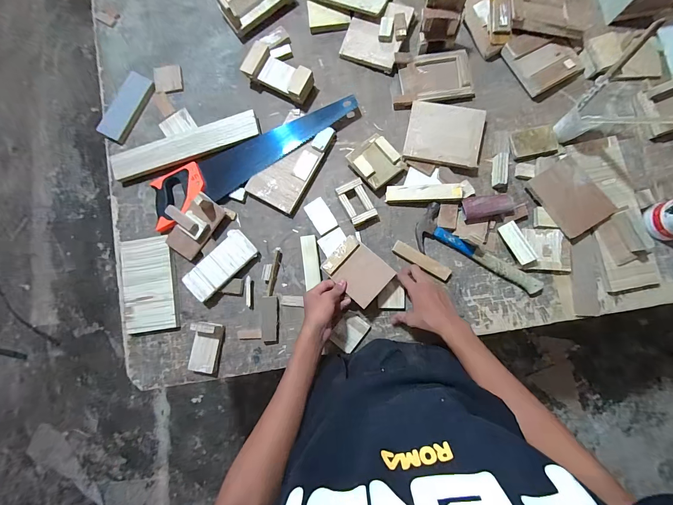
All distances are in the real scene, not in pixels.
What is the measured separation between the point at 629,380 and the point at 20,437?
3058mm

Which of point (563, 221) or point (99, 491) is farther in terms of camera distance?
point (99, 491)

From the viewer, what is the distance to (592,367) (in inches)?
54.96

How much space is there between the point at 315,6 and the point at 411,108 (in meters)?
0.341

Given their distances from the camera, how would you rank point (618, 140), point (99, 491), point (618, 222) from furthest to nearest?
point (99, 491) → point (618, 140) → point (618, 222)

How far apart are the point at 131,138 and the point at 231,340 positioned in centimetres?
55.4

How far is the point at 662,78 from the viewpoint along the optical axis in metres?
0.678

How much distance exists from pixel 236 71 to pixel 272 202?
1.148ft

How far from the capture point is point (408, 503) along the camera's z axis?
0.755ft

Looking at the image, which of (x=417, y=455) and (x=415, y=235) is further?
(x=415, y=235)

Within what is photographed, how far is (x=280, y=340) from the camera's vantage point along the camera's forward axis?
0.659 metres

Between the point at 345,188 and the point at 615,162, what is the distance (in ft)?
1.937

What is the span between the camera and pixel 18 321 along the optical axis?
5.425ft

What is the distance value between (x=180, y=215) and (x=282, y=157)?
0.256 meters

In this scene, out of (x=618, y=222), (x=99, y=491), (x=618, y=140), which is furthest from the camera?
(x=99, y=491)

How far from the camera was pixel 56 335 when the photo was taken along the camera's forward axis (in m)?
1.593

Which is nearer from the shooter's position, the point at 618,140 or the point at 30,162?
the point at 618,140

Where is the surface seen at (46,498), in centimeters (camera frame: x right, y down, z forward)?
(-153.1, 129.9, 157.5)

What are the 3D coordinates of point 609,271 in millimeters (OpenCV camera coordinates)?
(568, 40, 619)

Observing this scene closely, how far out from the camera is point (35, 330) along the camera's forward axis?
1.671m

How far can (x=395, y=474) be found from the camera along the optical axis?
25.6cm

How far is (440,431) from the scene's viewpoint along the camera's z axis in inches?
11.45

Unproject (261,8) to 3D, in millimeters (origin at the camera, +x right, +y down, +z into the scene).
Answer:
(-178, -579, 708)
